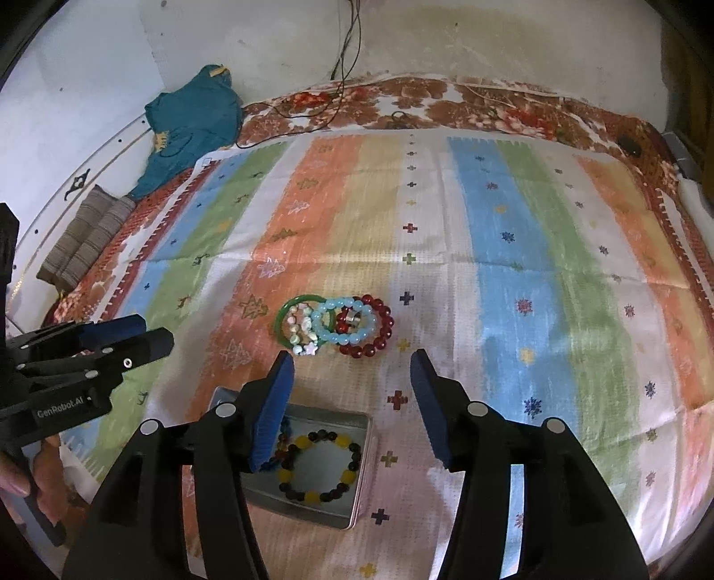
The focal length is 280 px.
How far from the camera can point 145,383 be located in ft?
0.926

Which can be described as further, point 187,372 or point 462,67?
point 462,67

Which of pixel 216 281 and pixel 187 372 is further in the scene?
pixel 216 281

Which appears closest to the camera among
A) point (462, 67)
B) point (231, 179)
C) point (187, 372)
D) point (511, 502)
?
point (511, 502)

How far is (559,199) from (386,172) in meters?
0.329

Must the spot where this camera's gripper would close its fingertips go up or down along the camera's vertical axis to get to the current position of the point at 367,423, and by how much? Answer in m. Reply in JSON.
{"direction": "down", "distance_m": 0.056}

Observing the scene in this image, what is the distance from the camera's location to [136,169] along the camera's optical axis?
2.438 ft

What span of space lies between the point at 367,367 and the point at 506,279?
0.643 feet

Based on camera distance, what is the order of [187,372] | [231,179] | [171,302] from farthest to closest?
[231,179] > [171,302] > [187,372]

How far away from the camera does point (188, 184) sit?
2.057ft

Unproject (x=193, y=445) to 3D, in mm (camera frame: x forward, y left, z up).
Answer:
(61, 49, -46)

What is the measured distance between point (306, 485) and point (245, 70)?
4.004 feet

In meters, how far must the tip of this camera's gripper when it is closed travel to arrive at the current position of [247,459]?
0.075

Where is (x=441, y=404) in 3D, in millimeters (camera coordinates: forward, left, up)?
(82, -28, -37)

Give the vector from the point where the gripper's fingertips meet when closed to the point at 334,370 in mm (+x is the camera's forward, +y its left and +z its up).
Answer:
(148, 24, -46)

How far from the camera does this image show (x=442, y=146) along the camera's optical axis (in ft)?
1.671

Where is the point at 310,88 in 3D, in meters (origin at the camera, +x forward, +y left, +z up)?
(0.771, 0.163, 0.726)

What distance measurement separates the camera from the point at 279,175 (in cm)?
51.7

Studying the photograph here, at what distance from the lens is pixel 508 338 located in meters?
0.260

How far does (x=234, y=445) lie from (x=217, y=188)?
641 mm

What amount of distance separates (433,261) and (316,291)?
14.9cm

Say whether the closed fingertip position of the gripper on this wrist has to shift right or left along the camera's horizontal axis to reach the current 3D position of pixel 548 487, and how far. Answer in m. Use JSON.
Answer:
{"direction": "right", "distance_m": 0.047}

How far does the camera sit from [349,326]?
303mm

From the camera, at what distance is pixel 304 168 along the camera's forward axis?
51.7cm

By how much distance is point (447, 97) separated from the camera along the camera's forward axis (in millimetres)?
617

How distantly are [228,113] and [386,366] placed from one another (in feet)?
3.168

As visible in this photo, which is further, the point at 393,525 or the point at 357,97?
the point at 357,97
